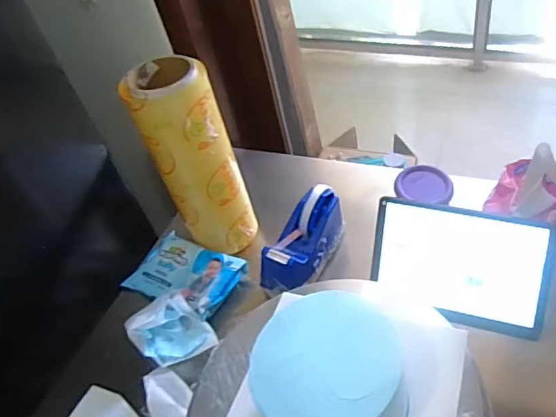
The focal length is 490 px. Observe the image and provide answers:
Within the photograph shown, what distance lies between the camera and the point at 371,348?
41.7cm

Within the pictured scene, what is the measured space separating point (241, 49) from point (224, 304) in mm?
516

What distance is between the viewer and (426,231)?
673 mm

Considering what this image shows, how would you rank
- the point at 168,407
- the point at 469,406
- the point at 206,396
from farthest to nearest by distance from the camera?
1. the point at 168,407
2. the point at 206,396
3. the point at 469,406

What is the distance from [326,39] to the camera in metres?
2.602

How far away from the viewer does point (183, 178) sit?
71.0 cm

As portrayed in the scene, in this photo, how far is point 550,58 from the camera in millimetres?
2069

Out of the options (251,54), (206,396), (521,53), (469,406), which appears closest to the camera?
(469,406)

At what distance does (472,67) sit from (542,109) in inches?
16.32

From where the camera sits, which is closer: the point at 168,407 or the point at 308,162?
the point at 168,407

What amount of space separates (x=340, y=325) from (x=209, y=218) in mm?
367

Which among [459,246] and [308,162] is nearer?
[459,246]

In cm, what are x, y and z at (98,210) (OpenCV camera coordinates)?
(-40.7, 0.0, 124.6)

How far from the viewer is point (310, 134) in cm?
143.0

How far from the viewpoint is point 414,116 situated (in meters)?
2.139

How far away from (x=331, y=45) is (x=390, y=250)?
84.99 inches

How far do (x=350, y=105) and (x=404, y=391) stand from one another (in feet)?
5.979

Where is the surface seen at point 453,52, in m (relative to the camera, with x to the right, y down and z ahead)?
(0.909, -0.812, 2.376)

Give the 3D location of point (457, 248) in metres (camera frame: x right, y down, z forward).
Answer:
(0.254, 0.056, 0.658)

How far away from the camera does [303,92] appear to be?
1334mm

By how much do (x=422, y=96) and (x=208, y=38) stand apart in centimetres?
138.3

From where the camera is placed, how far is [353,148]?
1.548 meters

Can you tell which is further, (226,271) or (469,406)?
(226,271)
